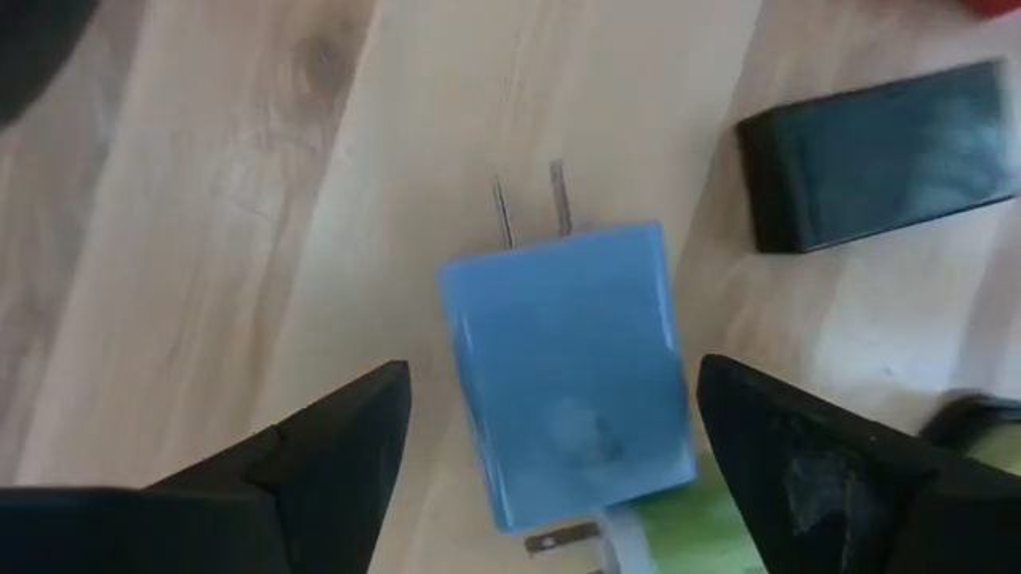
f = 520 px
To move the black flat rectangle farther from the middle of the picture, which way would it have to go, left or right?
right
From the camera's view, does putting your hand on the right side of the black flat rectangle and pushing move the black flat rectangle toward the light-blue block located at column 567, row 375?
yes
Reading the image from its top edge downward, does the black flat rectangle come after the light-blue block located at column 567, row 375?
no
